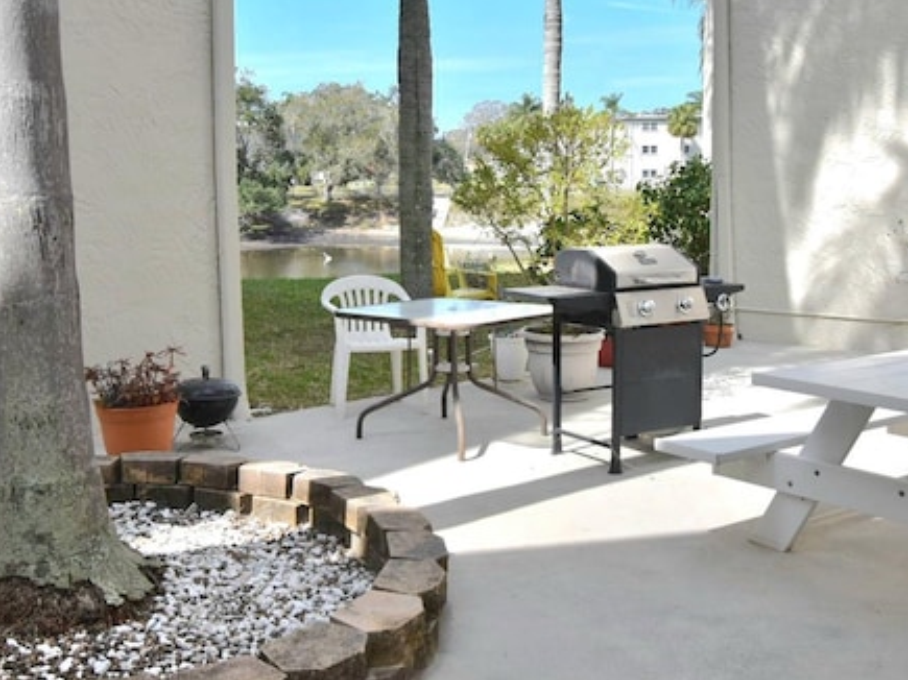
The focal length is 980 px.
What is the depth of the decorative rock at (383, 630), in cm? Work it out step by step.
Edge pixels: (332, 619), (425, 619)
Actual span ~ 20.2 cm
Span in the image = 425 - 332 = 93 px
Distance from the camera = focal length * actual span / span in the image = 980 * 20.2 / 93 = 212.9 cm
